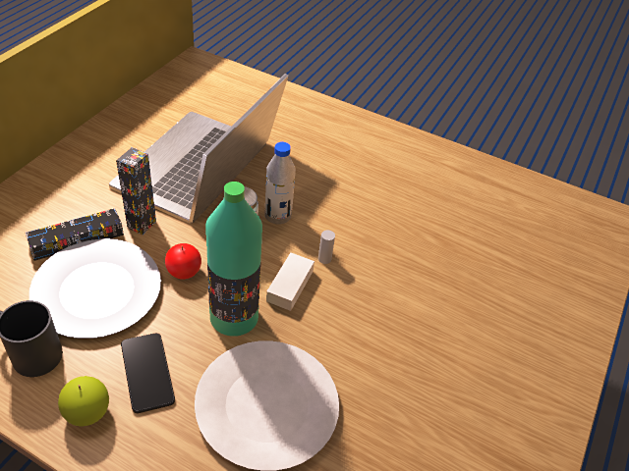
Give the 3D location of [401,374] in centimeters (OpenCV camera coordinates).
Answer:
(14.8, 23.7, 112.4)

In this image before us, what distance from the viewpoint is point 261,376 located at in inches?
42.91

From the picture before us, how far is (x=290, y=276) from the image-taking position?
3.986 feet

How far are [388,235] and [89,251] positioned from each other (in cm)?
59.8

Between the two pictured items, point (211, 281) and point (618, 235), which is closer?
point (211, 281)

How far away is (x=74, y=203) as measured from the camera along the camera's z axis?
1.339 metres

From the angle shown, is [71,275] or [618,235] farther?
[618,235]

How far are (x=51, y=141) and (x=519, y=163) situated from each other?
1.762 m

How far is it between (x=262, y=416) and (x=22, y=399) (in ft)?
1.270

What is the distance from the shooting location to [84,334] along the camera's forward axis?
3.609 ft

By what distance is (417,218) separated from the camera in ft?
4.589

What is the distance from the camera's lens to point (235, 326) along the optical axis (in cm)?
112.5

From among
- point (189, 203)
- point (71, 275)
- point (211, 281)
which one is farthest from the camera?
point (189, 203)

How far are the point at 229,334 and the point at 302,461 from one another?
0.870ft

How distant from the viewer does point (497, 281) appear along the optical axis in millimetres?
1294

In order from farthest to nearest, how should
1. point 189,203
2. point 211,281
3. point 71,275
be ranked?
point 189,203 > point 71,275 > point 211,281

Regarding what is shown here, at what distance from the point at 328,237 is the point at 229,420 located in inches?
15.47

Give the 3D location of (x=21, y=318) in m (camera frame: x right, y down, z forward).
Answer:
(-0.485, 0.138, 1.055)

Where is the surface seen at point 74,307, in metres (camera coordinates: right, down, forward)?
(-0.432, 0.130, 1.151)

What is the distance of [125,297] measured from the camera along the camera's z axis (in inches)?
46.32

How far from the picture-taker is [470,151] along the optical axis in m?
1.576

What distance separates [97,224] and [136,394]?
0.379 meters
